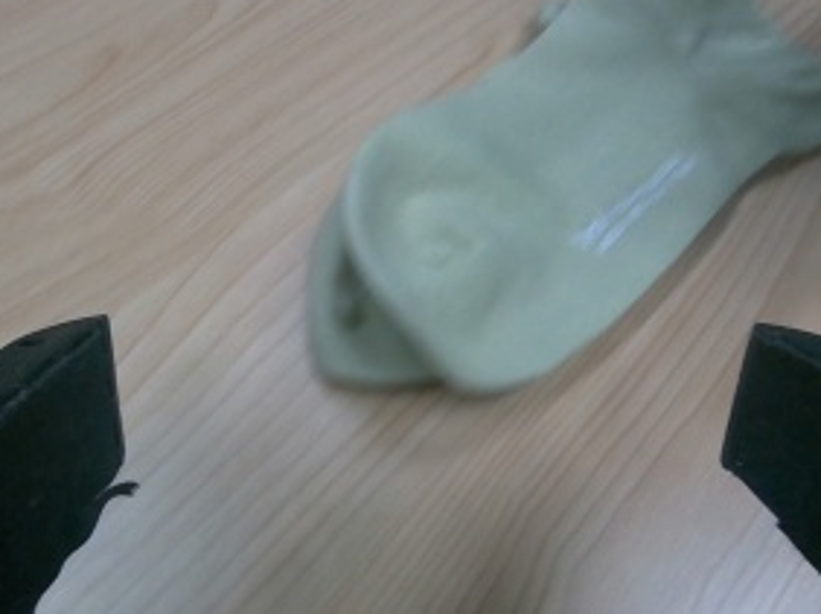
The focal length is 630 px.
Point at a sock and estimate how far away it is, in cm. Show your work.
Location: (537, 187)
Edge pixels: (477, 85), (646, 289)
Span in pixels = √((646 - 477)² + (289 - 85)²) = 265 px
Actual span ≈ 7.9 cm
Distance = focal length × actual span / span in pixels = 630 × 7.9 / 265 = 18.8 cm
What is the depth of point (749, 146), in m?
0.194
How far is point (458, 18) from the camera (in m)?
0.233
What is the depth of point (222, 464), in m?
0.141
